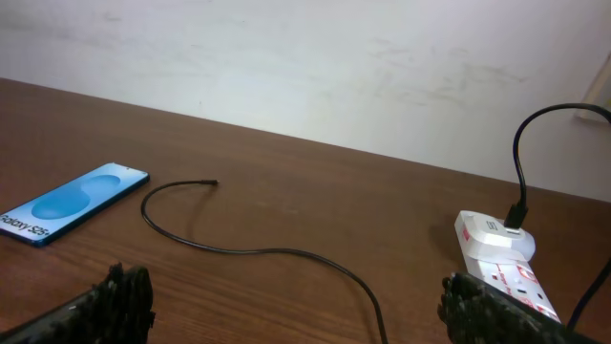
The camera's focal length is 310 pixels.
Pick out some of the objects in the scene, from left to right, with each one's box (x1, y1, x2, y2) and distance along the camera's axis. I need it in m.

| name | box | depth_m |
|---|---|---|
| blue smartphone | [0, 163, 150, 247] | 0.338 |
| white power strip | [454, 211, 560, 322] | 0.331 |
| black charging cable | [504, 103, 611, 228] | 0.335 |

